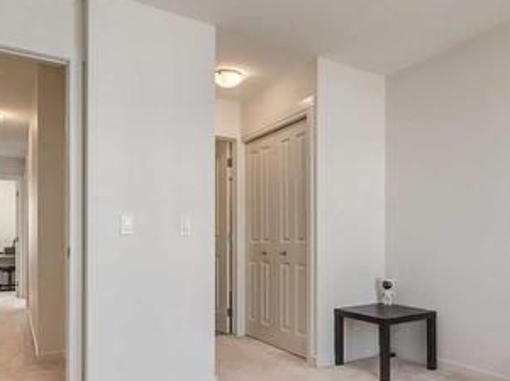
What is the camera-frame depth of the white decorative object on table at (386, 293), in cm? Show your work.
Opposite edges: (385, 279), (385, 305)
Actual span across the line of sight ≈ 20.8 cm
Span in the image = 305 - 279 = 26 px
Focal length ≈ 440 px
Depth = focal length * actual span / span in the image = 440 * 20.8 / 26 = 352.0 cm
